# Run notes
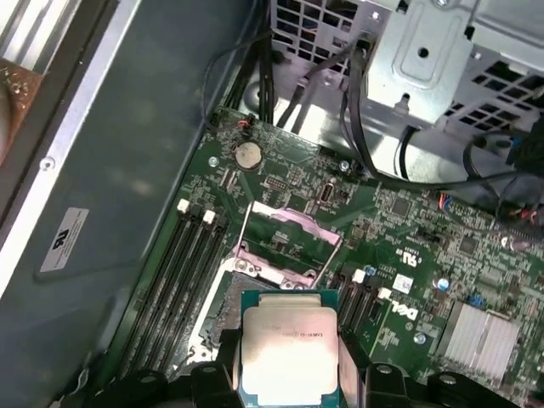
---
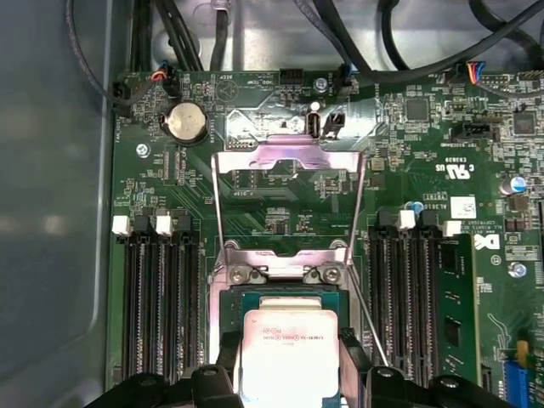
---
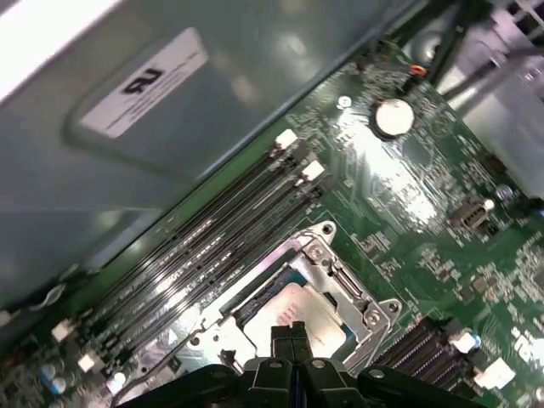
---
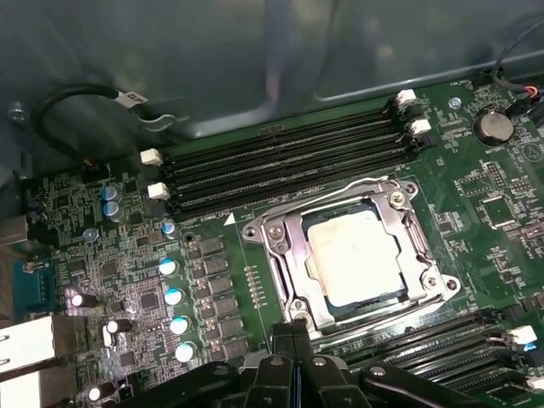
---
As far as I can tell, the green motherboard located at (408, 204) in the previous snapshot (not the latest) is eighteen centimetres from the camera.
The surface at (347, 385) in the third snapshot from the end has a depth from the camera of thirteen centimetres.
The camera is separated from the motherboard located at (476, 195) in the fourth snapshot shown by nineteen centimetres.
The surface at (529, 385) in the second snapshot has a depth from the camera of sixteen centimetres.
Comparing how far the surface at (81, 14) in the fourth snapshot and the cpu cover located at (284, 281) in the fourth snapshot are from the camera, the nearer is the surface at (81, 14) in the fourth snapshot.
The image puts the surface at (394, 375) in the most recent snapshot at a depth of ten centimetres.
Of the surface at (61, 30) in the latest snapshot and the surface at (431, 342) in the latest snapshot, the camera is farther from the surface at (431, 342) in the latest snapshot.
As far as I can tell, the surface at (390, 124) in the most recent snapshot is twenty centimetres from the camera.
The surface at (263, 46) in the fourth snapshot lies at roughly fifteen centimetres from the camera.
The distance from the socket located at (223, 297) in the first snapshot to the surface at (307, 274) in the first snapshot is seven centimetres.
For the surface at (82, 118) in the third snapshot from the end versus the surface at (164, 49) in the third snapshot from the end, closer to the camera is the surface at (82, 118) in the third snapshot from the end.
